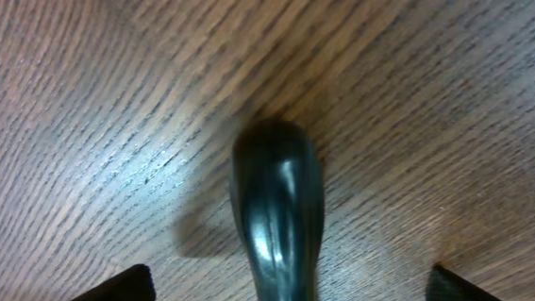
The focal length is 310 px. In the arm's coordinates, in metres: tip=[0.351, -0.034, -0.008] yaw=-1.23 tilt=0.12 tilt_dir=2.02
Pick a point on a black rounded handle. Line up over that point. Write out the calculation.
Black rounded handle: pixel (276, 175)
Where the gripper would land: (289, 281)
Gap right in the picture ≈ -0.003 m
Gap up in the picture ≈ 0.040 m
Picture right, in the arm's axes = (cos(yaw), sin(yaw)) = (cos(-1.23), sin(-1.23)) = (0.334, -0.942)
Picture up, in the arm's axes = (-sin(yaw), cos(yaw)) = (0.942, 0.334)
Move = gap right * picture right + gap up * picture up = -0.003 * (0.334, -0.942) + 0.040 * (0.942, 0.334) = (0.037, 0.016) m
Goal = tip + move = (0.351, -0.034) + (0.037, 0.016) = (0.388, -0.018) m
Length of the move = sqrt(0.037^2 + 0.016^2) = 0.040 m
Lined up before the move (within 0.02 m)? 0.040 >= 0.02, so no
